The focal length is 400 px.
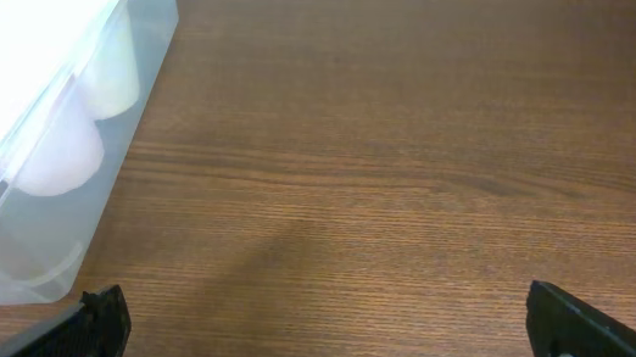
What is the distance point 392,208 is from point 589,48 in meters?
0.294

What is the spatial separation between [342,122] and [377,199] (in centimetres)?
7.5

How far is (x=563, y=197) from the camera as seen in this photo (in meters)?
0.268

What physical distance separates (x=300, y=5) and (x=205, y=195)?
0.847 feet

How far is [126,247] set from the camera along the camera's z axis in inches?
9.32

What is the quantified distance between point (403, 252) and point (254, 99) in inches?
6.78

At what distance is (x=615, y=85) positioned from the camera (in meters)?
0.347

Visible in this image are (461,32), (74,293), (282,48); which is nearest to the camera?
(74,293)

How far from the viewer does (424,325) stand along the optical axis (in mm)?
213

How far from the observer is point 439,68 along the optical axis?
1.162 ft

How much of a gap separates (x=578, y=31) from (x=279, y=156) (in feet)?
1.151

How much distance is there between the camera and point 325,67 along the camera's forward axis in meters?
0.351

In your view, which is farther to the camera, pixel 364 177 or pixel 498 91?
pixel 498 91

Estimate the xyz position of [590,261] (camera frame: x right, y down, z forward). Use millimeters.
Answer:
(165, 50, 239)

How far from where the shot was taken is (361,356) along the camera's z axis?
0.666ft

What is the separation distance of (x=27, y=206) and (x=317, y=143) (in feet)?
0.589

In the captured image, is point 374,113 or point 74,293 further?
point 374,113

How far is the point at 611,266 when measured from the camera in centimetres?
23.8

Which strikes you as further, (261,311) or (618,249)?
(618,249)

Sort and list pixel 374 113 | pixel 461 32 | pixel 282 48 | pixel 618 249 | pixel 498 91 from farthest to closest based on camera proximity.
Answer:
pixel 461 32 > pixel 282 48 > pixel 498 91 > pixel 374 113 > pixel 618 249

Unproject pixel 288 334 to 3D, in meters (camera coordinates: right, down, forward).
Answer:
(-0.015, 0.081, 0.209)

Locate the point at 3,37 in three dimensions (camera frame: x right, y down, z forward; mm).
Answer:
(-174, -78, 214)

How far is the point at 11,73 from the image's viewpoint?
207mm
